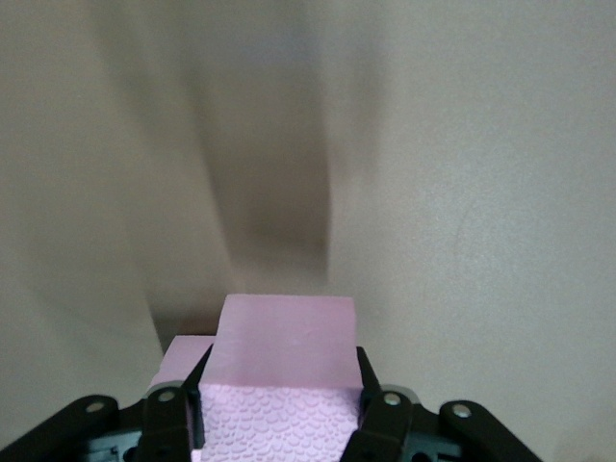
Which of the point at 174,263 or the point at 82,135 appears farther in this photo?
the point at 174,263

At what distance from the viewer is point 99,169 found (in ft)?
0.756

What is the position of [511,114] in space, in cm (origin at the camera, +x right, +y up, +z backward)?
(9.7, 5.9, -17.9)

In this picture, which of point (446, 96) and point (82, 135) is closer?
point (446, 96)

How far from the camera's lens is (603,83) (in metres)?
0.167

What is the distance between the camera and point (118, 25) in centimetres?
19.0

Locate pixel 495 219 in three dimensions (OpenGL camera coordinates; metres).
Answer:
(0.101, 0.008, -0.204)

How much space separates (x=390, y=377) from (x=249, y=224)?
150mm

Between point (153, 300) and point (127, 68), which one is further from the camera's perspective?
point (153, 300)

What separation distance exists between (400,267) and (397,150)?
0.072m

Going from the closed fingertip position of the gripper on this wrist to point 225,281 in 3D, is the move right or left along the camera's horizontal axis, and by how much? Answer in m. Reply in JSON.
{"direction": "left", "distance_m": 0.048}

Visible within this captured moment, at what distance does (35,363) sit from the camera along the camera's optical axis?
32.5 cm

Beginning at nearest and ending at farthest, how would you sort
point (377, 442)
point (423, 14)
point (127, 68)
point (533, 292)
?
point (377, 442) < point (423, 14) < point (127, 68) < point (533, 292)

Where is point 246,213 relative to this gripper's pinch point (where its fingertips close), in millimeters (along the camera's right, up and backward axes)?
(-29, 76, -63)

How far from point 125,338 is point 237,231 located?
0.474 feet

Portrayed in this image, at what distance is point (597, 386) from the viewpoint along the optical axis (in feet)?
0.797

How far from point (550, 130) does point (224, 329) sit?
0.585ft

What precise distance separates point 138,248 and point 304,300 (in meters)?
0.139

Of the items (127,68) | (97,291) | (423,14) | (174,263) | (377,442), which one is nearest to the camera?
(377,442)

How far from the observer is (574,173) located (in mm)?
187

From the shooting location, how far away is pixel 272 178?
0.215m

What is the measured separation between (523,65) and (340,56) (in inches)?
3.32

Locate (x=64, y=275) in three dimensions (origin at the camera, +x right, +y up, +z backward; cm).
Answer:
(-18.3, -3.0, -27.5)

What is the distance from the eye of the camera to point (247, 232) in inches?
9.20

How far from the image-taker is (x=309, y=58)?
183 millimetres

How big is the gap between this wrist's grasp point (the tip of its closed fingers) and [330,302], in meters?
0.038

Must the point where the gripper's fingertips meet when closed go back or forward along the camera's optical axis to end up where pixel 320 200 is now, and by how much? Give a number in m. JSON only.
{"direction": "forward", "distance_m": 0.052}
